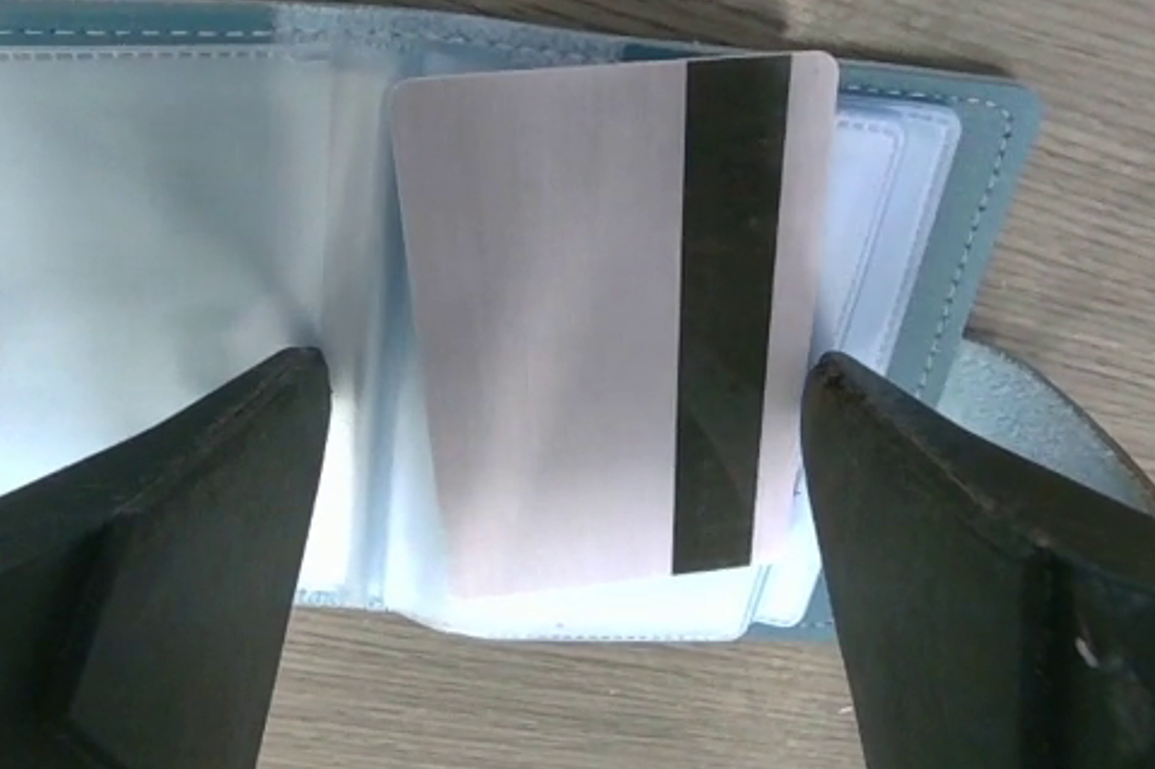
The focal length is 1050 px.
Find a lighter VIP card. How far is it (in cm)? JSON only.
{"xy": [608, 186], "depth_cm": 13.1}
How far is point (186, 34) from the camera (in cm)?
12.1
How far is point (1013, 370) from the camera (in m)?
0.158
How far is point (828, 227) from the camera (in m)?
0.143
